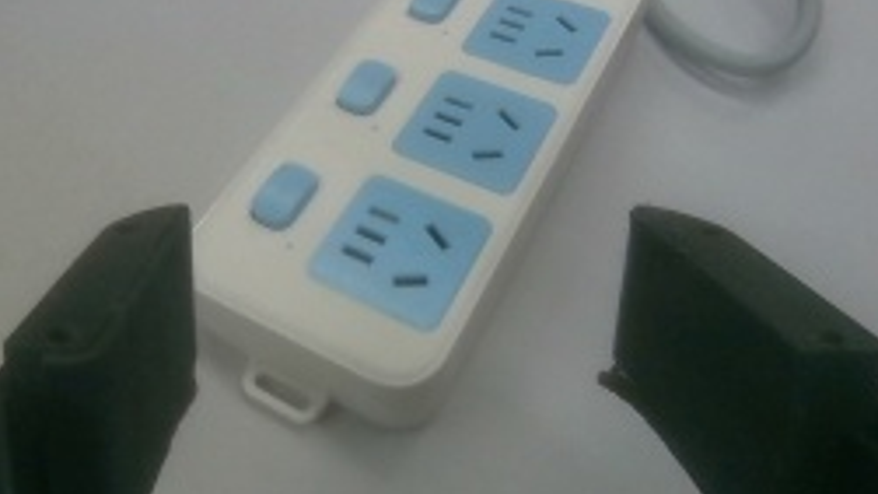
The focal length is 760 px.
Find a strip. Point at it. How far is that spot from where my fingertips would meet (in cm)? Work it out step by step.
Where the fingertips would meet: at (401, 251), depth ≈ 11.2 cm
Strip: at (425, 183), depth ≈ 19.2 cm
Forward = object depth − fingertip depth = 19.2 − 11.2 = 8.0 cm
Right of the fingertips ≈ 1.2 cm
Down from the fingertips ≈ -1.2 cm
Total distance = √(forward² + right² + down²) = √(8.0² + 1.2² + (-1.2)²) = 8.2 cm
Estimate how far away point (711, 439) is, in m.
0.080
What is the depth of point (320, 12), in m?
0.278
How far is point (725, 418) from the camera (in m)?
0.078
